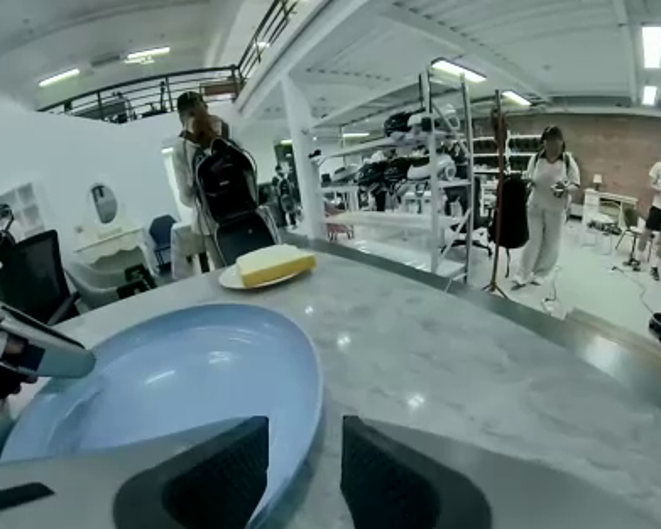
(1) At which pixel can you see a blue plate, and how far away, in centimetres?
Solution: x=171, y=374, 19.3 centimeters
